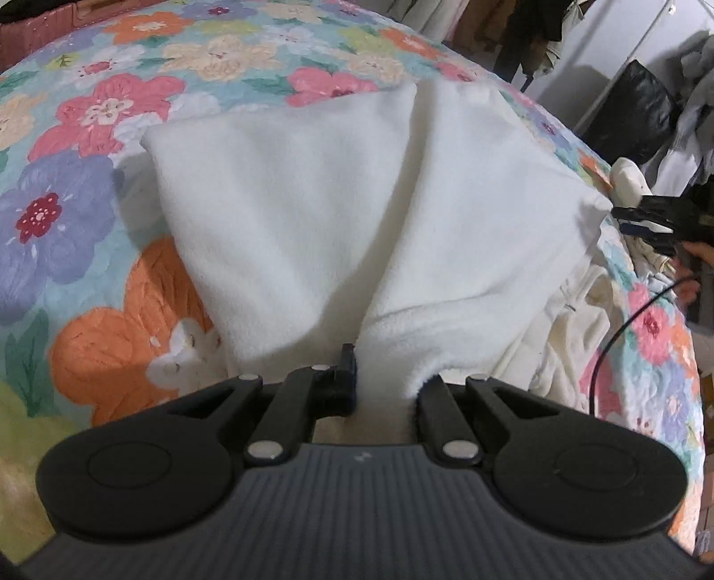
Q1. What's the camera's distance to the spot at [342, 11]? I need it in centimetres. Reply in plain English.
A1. About 63.2cm.

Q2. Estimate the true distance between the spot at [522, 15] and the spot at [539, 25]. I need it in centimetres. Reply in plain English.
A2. Best guess: 6.6cm.

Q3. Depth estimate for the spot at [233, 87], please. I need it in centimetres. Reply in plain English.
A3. It's about 30.5cm away.

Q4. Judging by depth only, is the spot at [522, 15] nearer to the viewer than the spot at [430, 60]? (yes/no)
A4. no

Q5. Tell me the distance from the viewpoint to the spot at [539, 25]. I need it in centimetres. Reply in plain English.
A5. Somewhere near 74.9cm.

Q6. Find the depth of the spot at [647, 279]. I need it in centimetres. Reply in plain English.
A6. Approximately 43.4cm.

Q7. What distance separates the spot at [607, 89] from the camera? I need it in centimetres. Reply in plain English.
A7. It's roughly 84.9cm from the lens.

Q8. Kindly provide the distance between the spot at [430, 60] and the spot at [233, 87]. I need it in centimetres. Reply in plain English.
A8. Close to 47.7cm.

